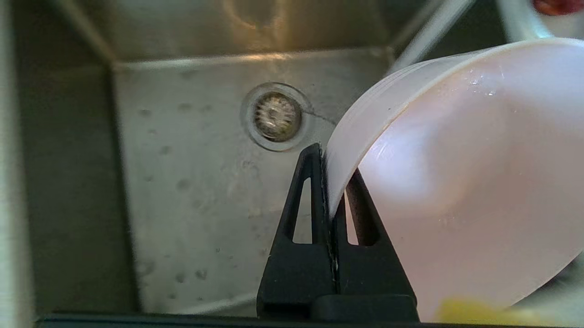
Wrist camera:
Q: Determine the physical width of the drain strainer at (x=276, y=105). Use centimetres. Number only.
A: 11
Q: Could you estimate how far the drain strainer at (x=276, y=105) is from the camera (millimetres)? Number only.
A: 492
